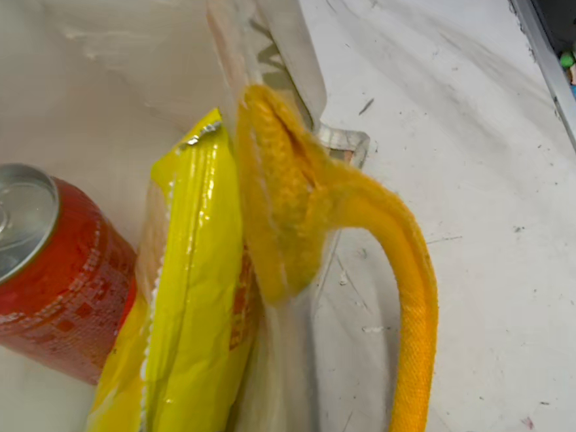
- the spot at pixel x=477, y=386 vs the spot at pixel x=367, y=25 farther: spot at pixel x=367, y=25
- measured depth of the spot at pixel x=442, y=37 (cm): 27.7
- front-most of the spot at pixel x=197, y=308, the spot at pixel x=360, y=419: spot at pixel x=197, y=308
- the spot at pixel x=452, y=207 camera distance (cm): 24.5
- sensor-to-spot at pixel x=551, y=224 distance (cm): 21.8
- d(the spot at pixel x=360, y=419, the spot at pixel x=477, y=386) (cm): 6.5
